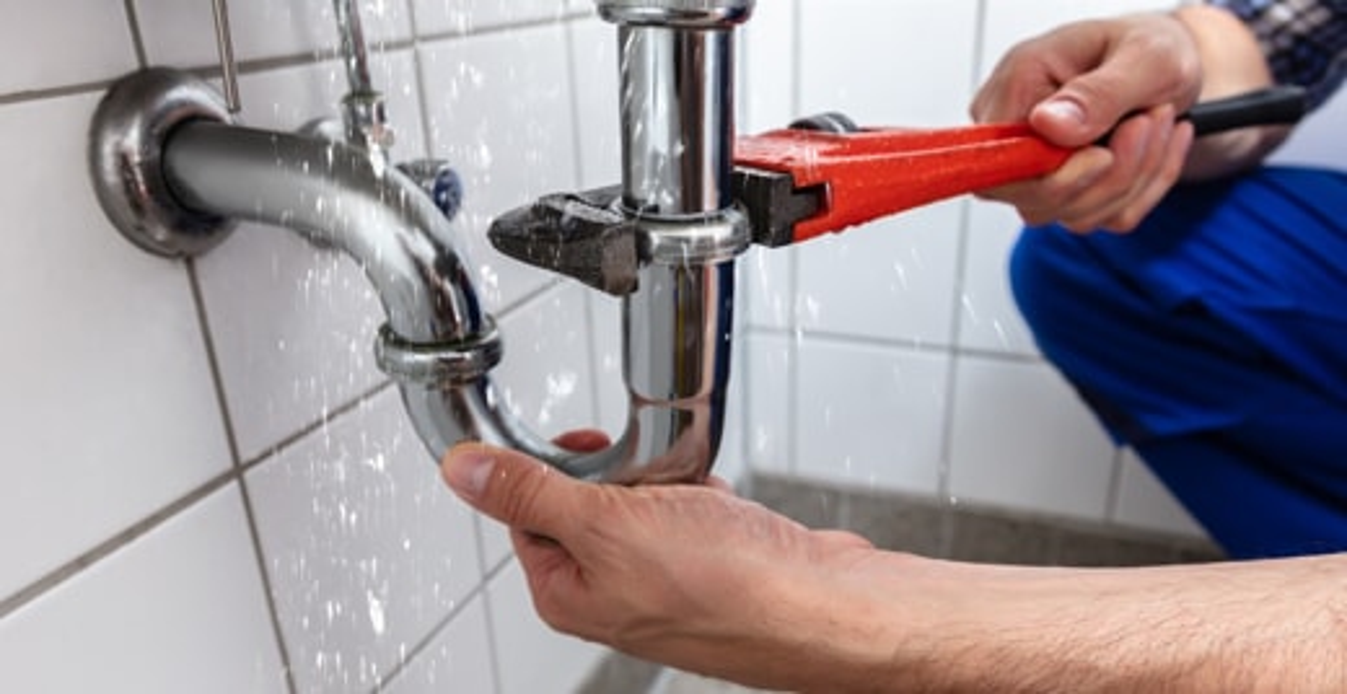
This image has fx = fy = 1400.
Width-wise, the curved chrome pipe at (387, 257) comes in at 3.2 centimetres.
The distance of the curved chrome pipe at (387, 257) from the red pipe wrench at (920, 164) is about 19.6 centimetres.
